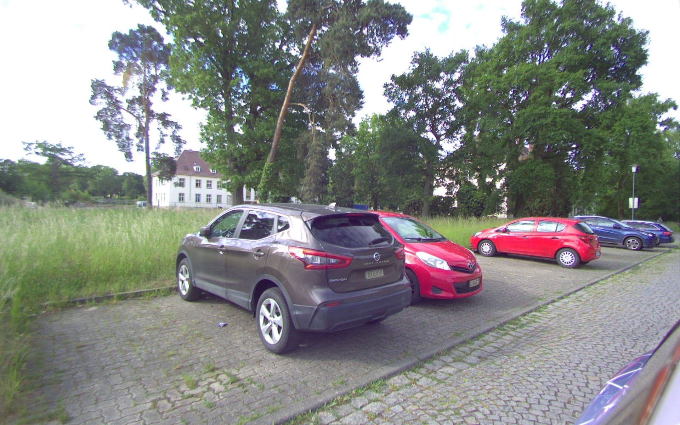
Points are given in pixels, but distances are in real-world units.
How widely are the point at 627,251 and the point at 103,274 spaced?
19.4 metres

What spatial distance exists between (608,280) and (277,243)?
8.93m

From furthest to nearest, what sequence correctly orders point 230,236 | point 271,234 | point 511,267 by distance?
point 511,267 > point 230,236 > point 271,234

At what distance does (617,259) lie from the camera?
1276 centimetres

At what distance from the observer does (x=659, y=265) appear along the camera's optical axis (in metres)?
11.3

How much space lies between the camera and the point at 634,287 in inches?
302

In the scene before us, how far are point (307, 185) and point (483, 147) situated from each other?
17.1m

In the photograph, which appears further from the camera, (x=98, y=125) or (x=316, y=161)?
(x=98, y=125)

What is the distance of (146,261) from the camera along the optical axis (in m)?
6.59

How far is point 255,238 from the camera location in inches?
173

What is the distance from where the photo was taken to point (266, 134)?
93.4 ft

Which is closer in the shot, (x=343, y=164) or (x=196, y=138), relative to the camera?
(x=196, y=138)

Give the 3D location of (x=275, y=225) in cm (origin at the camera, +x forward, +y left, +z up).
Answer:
(404, 69, -19)

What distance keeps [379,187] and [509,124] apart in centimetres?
2184

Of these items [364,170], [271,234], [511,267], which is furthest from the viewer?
[364,170]

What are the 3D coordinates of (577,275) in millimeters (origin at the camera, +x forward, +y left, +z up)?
(9163, -6312, -1673)

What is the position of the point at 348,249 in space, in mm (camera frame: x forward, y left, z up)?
(4073, -150, -459)

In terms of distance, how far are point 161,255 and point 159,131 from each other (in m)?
41.7

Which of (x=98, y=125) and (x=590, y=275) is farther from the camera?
(x=98, y=125)

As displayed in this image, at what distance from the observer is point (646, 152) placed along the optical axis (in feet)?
192

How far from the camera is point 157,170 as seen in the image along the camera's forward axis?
1584 inches

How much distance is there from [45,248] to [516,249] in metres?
12.9

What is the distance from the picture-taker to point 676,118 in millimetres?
57497
